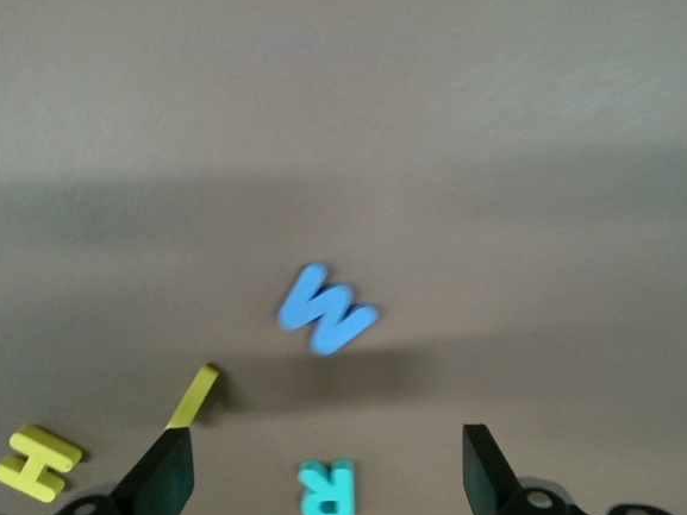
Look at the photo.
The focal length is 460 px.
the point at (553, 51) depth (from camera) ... 0.188 m.
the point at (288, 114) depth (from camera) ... 0.197 m.
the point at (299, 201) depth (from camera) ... 0.204 m.
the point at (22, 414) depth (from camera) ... 0.229 m.
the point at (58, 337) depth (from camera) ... 0.220 m.
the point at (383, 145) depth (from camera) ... 0.198 m.
